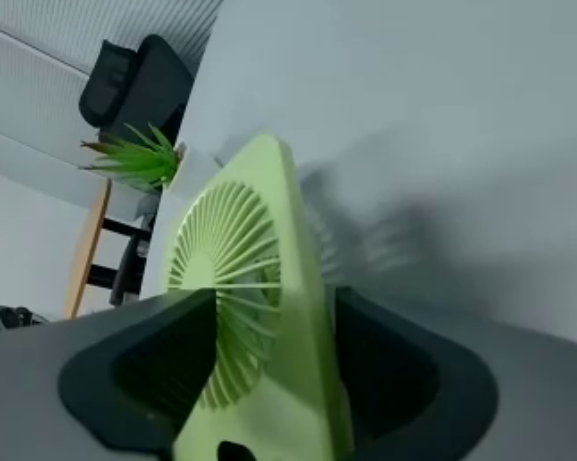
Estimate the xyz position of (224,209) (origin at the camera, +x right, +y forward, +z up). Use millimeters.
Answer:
(-29, 121, 9)

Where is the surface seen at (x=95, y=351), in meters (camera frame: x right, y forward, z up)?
(-0.041, 0.051, -0.029)

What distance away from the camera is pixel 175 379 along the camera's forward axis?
3.15 inches

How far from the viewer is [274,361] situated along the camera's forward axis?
98mm

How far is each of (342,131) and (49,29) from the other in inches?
49.87

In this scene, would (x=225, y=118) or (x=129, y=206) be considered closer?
(x=225, y=118)

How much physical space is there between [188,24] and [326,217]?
937 millimetres

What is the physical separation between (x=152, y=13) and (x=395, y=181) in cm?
99.5

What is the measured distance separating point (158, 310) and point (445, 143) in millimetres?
135

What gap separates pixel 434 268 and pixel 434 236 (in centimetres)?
1.4

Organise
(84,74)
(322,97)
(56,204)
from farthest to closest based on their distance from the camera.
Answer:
(56,204)
(84,74)
(322,97)

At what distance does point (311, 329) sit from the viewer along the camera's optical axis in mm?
90

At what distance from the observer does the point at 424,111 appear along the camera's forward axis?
12.4 centimetres

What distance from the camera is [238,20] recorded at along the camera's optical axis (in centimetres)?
40.0

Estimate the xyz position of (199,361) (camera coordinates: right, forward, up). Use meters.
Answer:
(-0.032, 0.097, -0.050)

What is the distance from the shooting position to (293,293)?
9.7 cm

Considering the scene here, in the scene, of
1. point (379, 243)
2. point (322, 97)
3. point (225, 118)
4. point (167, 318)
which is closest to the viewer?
point (167, 318)

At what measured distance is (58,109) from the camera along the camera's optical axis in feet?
3.531

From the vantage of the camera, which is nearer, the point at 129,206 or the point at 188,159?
the point at 188,159

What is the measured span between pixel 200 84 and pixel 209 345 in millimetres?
481

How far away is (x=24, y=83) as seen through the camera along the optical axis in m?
0.859

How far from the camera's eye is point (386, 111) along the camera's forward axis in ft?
0.463

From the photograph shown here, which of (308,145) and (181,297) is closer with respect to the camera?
(181,297)
